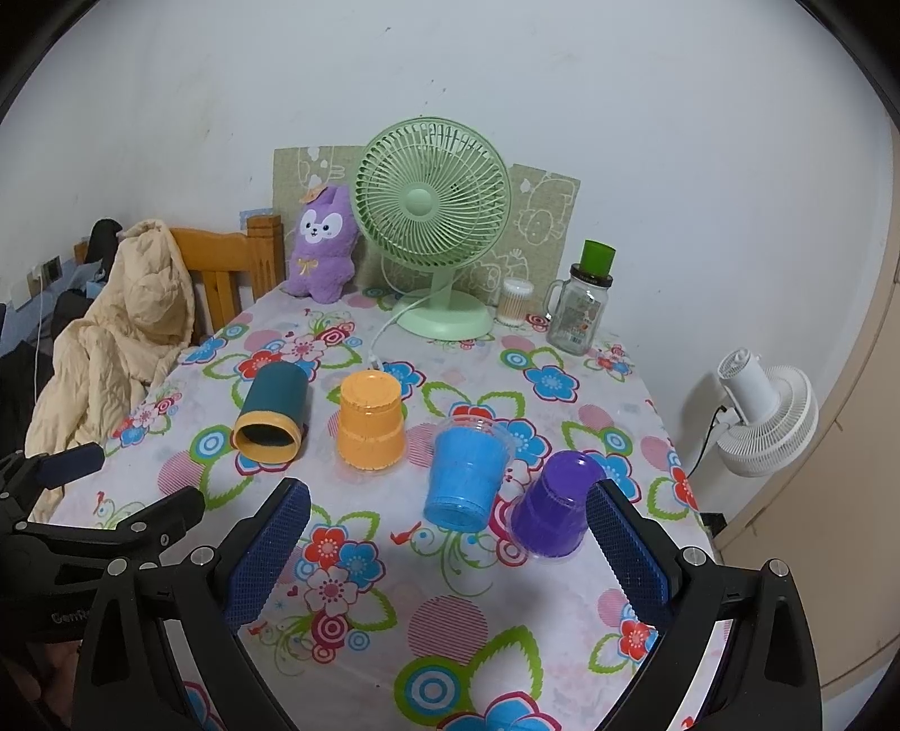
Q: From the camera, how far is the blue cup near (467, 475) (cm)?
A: 26.4 cm
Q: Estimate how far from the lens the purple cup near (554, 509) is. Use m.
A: 0.233 m
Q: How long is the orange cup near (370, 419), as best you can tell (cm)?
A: 9.2 cm
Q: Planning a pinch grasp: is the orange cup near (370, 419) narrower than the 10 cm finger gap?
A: yes
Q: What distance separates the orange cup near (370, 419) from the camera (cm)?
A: 28.1 cm
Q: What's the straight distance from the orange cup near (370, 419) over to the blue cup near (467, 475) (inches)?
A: 3.6 in
